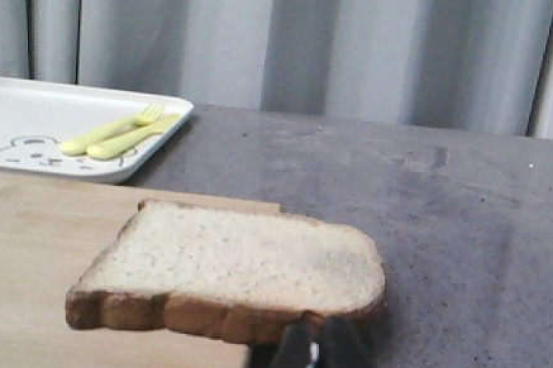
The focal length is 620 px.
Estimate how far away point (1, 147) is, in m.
0.51
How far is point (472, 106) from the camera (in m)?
0.77
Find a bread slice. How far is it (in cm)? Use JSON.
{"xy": [230, 276], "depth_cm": 28.9}
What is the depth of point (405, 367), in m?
0.29
